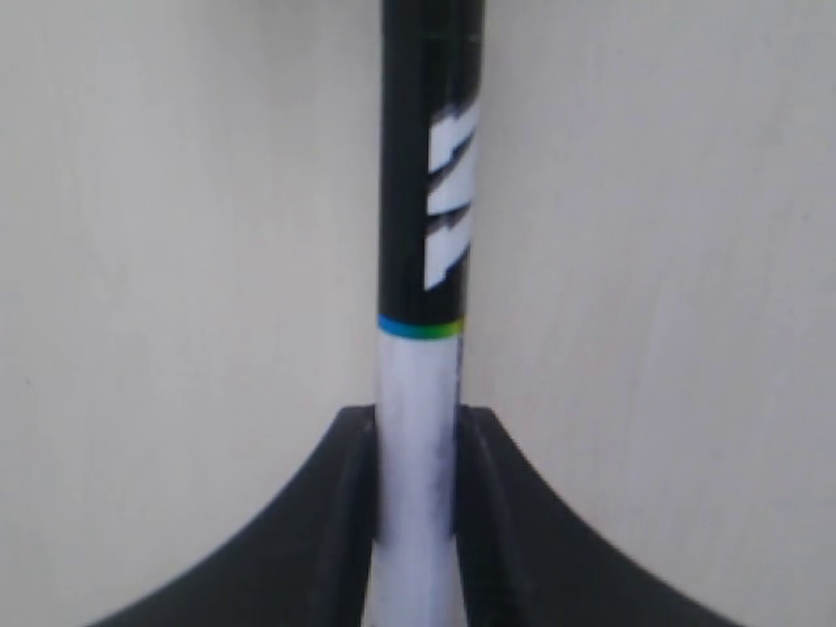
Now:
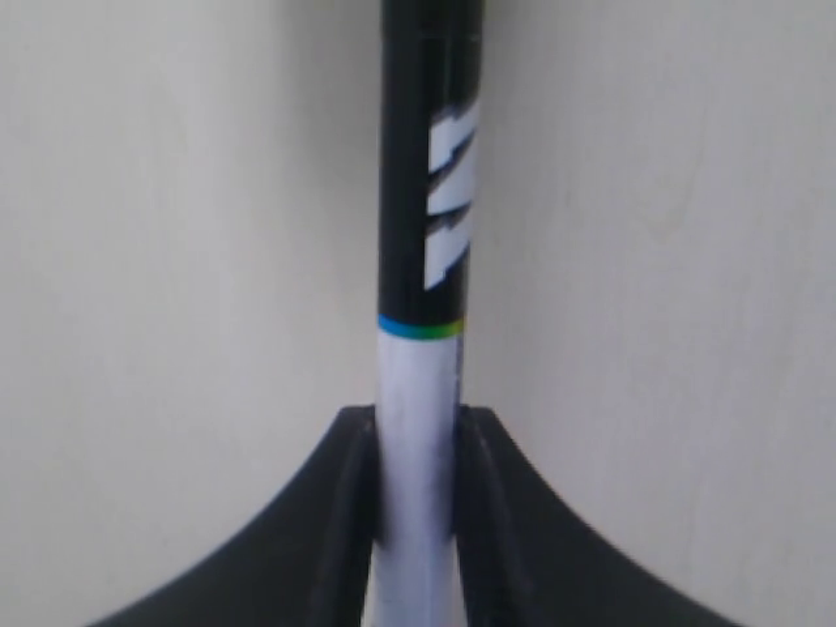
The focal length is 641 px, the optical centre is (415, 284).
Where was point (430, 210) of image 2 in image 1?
moved
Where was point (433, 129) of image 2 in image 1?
moved
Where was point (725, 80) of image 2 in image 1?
out of view
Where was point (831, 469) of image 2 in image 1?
[813, 263]
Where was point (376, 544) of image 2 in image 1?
moved
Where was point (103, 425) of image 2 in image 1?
out of view
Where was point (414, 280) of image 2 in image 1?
moved
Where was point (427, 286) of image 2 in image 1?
moved
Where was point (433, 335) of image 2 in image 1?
moved
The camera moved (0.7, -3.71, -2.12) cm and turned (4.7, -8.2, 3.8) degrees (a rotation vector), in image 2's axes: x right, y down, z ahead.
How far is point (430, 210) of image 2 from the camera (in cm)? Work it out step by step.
Same point in image 1: it moved, so can't triangulate
Depth by eye ≈ 8.8 cm
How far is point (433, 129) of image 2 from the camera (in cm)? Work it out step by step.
Same point in image 1: it moved, so can't triangulate
Depth by eye ≈ 8.5 cm
